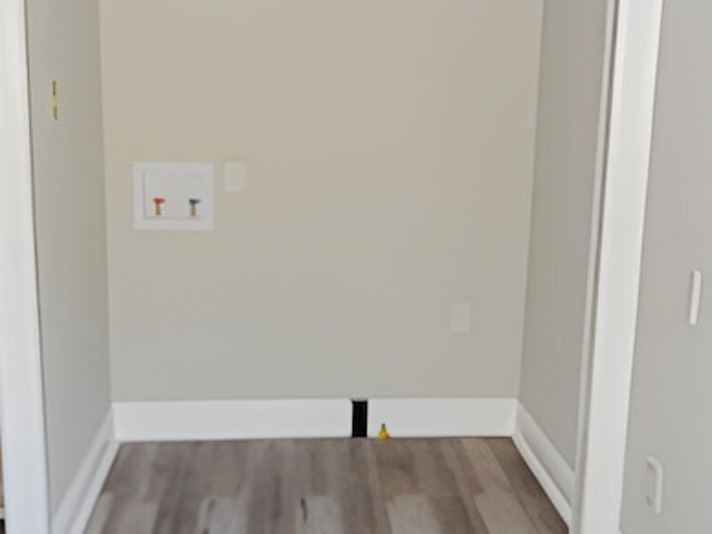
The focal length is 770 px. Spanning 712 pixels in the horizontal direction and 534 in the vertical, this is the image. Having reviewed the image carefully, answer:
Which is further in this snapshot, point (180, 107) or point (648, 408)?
point (180, 107)

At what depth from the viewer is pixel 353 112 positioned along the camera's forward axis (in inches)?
119

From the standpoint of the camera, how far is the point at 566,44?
2.77 meters

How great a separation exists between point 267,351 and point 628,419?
4.88ft

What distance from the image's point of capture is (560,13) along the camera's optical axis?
282 cm

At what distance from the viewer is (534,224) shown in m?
3.15

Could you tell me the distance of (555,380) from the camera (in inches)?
115

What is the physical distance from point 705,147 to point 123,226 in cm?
213

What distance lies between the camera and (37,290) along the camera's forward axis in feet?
6.90

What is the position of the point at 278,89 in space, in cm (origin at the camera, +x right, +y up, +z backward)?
(-31, 70, -298)

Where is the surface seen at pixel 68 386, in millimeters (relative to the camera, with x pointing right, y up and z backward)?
(-941, -388, -2499)

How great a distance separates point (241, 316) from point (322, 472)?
27.5 inches

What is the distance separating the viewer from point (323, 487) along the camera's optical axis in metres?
2.92

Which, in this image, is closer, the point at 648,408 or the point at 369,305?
the point at 648,408

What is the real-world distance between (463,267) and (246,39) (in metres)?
1.28

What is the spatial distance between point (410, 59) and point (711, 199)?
145cm

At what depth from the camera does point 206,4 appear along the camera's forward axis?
288 cm

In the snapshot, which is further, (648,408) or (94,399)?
(94,399)

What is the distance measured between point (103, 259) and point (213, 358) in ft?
2.01

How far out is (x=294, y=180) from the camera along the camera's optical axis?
3.07 metres

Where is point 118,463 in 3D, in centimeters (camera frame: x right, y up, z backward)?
(-94, -77, -305)
